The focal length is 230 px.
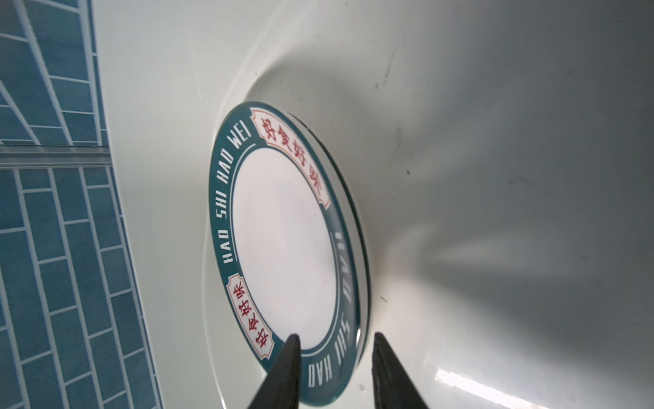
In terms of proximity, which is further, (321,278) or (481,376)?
(321,278)

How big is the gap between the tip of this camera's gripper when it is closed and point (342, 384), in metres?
0.04

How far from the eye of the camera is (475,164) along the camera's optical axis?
0.08 m

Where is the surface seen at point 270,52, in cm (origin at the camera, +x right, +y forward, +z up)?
(-3.5, 13.3, 8.7)

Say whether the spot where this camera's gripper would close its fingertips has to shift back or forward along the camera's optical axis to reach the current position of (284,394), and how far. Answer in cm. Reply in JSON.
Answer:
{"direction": "back", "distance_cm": 2.9}

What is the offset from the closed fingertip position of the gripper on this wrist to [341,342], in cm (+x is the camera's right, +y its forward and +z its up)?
(0.6, 2.0, -1.0)

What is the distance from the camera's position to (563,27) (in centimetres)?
6.2

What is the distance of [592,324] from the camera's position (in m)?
0.07

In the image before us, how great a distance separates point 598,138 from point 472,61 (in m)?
0.04

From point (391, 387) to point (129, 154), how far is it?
23.5 centimetres

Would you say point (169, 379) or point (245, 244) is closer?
point (245, 244)

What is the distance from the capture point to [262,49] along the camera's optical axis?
0.13m

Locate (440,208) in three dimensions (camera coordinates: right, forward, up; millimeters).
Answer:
(44, 93, 2)

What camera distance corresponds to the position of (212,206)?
7.70 inches

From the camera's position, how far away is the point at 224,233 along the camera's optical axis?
20.1cm

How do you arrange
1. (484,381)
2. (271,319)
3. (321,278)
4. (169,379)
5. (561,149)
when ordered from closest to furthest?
1. (561,149)
2. (484,381)
3. (321,278)
4. (271,319)
5. (169,379)

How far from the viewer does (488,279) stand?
0.09 metres

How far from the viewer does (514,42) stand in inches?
2.74

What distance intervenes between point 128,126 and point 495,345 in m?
0.26

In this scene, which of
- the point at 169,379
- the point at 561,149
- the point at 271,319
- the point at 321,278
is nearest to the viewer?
the point at 561,149

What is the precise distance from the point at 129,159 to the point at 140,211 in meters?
0.04

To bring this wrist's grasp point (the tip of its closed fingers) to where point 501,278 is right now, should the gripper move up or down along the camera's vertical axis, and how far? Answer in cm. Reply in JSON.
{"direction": "up", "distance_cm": 2.9}

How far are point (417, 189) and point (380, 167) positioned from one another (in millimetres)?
19

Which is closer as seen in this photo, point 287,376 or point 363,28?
point 287,376

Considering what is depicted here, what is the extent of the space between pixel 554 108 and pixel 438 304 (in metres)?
0.08

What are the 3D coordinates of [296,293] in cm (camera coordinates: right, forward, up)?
(-2.4, 15.6, -5.1)

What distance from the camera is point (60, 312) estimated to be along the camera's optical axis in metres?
0.44
